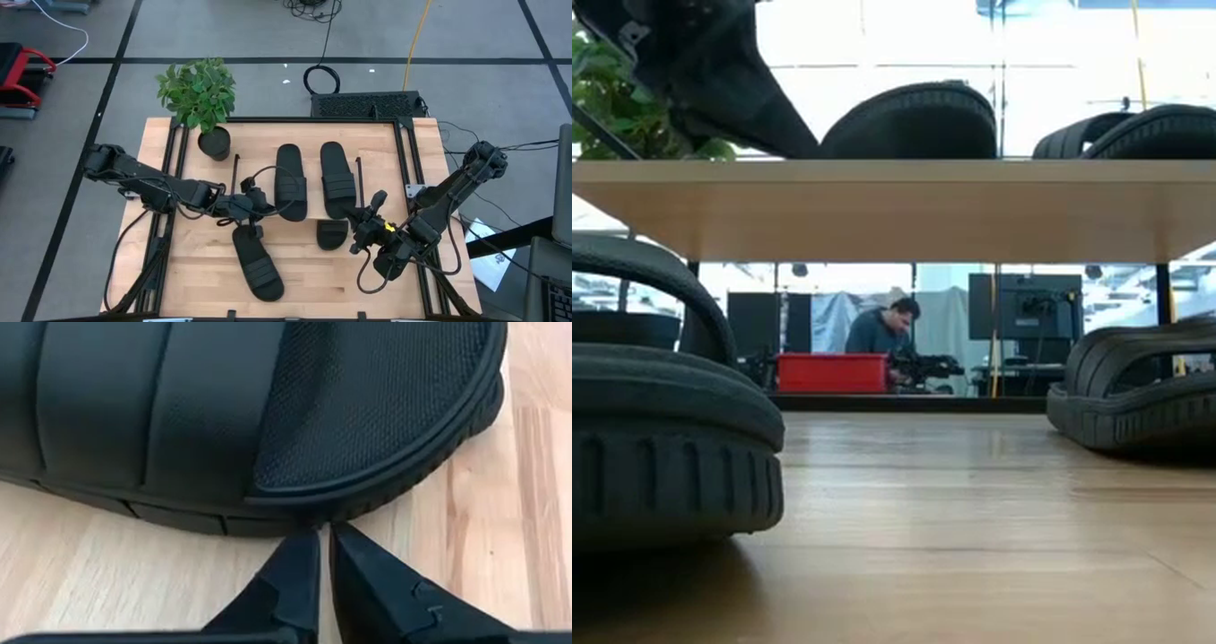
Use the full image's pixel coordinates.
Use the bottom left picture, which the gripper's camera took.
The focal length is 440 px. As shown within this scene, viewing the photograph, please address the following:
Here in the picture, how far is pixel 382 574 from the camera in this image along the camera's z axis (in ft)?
0.251

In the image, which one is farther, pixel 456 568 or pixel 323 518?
pixel 456 568

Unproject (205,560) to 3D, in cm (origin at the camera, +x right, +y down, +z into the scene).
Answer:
(-4.8, 4.6, 26.7)

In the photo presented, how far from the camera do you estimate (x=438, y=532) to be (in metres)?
0.280

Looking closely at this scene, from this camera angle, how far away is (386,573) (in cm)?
7.7

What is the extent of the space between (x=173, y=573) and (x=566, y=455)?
0.275 meters

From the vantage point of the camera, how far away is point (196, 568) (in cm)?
26.5

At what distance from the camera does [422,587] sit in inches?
2.83

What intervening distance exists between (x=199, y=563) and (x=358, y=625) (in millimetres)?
195

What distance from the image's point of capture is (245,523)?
116 millimetres

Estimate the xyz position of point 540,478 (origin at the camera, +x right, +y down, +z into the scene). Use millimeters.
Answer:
(171, -3, 298)

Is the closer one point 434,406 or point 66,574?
point 434,406

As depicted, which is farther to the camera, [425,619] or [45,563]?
[45,563]

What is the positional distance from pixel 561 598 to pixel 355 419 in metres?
0.221

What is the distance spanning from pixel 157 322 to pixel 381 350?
63 millimetres

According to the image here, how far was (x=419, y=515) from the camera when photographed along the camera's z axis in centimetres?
28.5

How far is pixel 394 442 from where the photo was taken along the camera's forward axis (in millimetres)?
111
